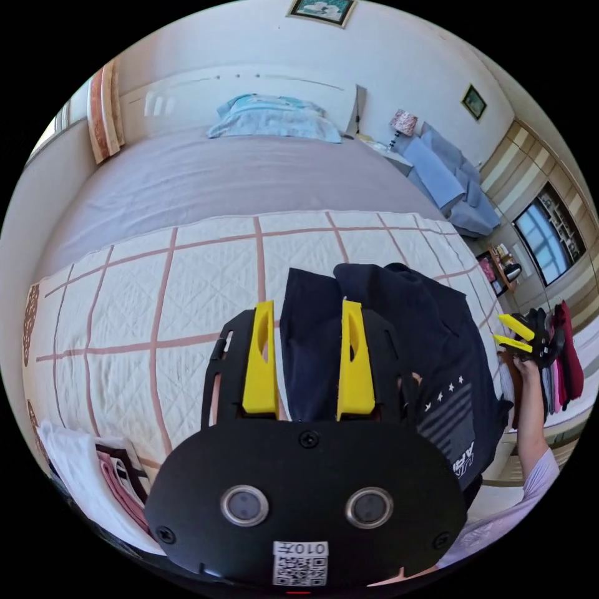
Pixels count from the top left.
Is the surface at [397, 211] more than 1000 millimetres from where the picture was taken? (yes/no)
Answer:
no
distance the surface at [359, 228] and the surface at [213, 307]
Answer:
About 401 millimetres apart.
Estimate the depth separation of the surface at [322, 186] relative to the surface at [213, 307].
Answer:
Looks like 227 millimetres.
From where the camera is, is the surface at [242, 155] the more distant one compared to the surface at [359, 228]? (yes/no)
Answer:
yes
